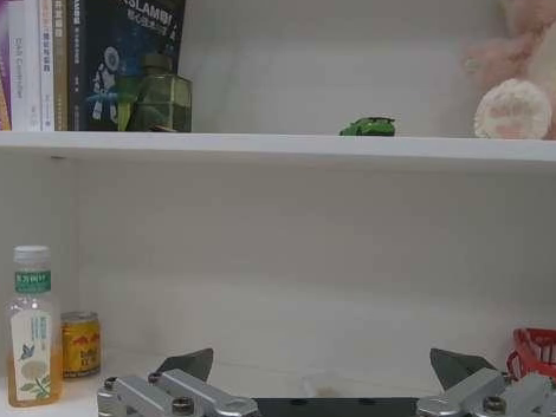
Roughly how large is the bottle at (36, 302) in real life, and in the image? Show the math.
Real span: about 20.5 cm
Edge pixels: (36, 246), (36, 405)
Span in pixels = 405 - 246 = 159 px
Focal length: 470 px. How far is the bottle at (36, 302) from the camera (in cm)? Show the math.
Distance = focal length * real span / span in pixels = 470 * 20.5 / 159 = 60.6 cm
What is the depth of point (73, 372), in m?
0.67
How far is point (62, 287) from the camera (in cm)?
78.7
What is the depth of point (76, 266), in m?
0.82
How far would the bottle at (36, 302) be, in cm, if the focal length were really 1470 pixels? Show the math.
Distance = focal length * real span / span in pixels = 1470 * 20.5 / 159 = 189.5 cm
